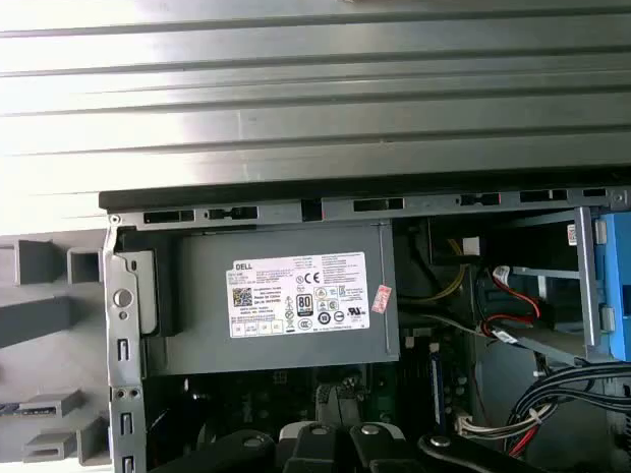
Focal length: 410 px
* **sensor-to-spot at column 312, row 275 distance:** 9 in
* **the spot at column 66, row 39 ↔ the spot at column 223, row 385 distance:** 14 in
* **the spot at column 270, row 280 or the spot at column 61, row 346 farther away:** the spot at column 61, row 346
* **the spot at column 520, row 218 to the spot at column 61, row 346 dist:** 16 in
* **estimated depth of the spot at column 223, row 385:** 14 in
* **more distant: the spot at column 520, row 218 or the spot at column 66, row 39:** the spot at column 66, row 39
